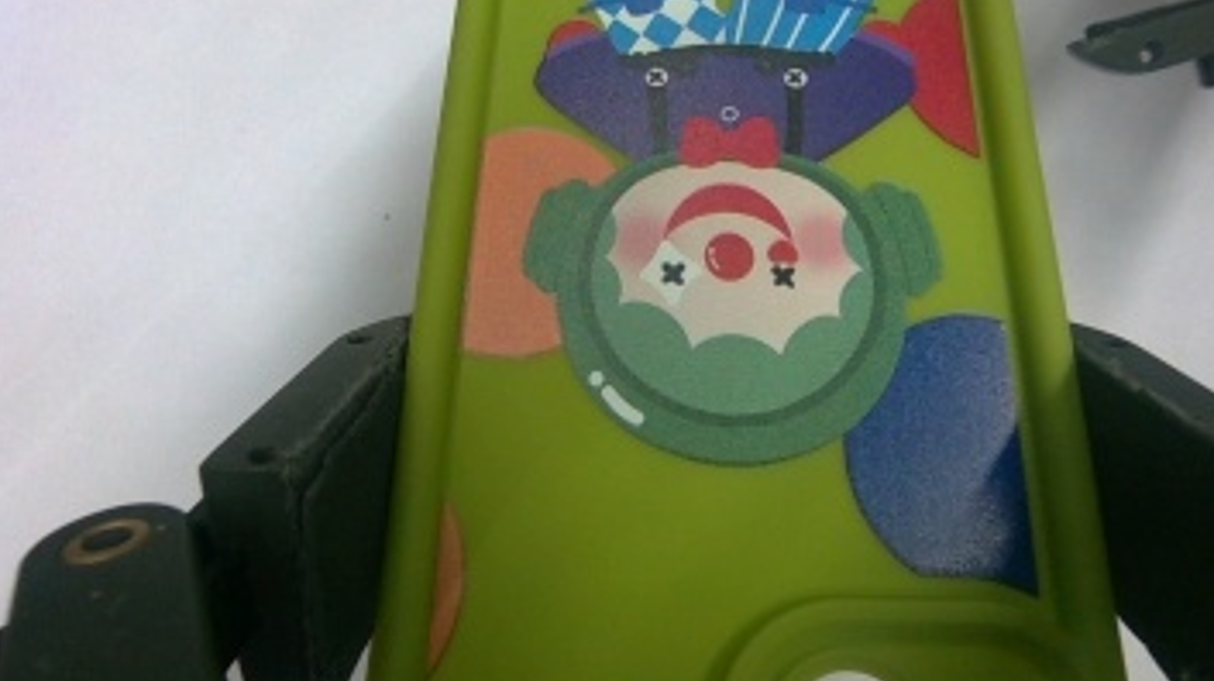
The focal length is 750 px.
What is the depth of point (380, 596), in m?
0.072
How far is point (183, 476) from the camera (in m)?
0.146
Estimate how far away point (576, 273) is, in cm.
8.0
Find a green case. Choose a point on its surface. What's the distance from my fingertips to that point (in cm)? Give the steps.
Where the fingertips would meet: pixel (720, 359), depth ~ 11.4 cm
Green case: pixel (744, 507), depth ~ 7.2 cm
Ahead = object depth - fingertip depth = 7.2 - 11.4 = -4.2 cm
Right of the fingertips ~ -0.1 cm
Down from the fingertips ~ 1.2 cm
Straight-line distance = sqrt(ahead**2 + right**2 + down**2) = sqrt((-4.2)**2 + (-0.1)**2 + 1.2**2) = 4.4 cm
